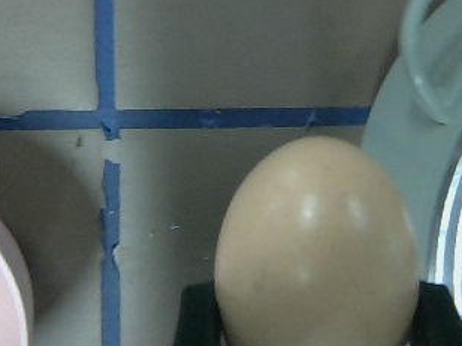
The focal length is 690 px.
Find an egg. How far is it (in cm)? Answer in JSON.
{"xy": [317, 258], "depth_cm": 13.6}
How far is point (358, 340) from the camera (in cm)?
13.7
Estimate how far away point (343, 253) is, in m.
0.14
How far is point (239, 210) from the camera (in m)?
0.15
